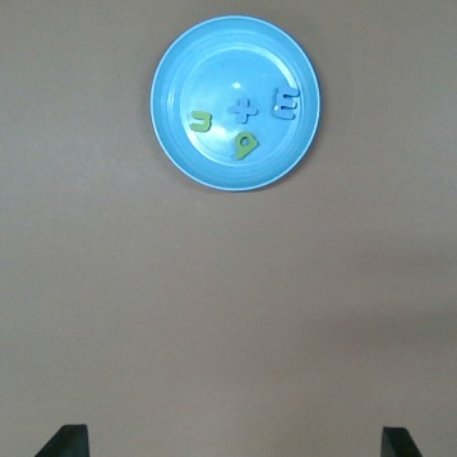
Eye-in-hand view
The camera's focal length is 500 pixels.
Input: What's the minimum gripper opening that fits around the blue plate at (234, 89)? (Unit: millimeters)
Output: Close to 198 millimeters.
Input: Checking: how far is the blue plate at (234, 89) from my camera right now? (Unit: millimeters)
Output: Roughly 595 millimeters from the viewpoint.
